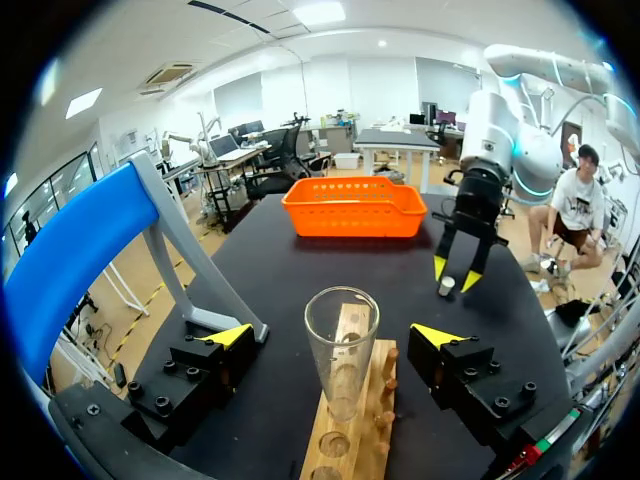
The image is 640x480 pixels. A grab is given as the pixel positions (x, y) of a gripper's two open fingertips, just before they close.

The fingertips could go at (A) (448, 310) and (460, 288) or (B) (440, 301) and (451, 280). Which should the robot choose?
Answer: B

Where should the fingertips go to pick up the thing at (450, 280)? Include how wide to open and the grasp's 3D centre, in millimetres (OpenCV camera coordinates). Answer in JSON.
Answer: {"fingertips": [[433, 285], [456, 294]], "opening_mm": 42, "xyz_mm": [184, 64, 301]}

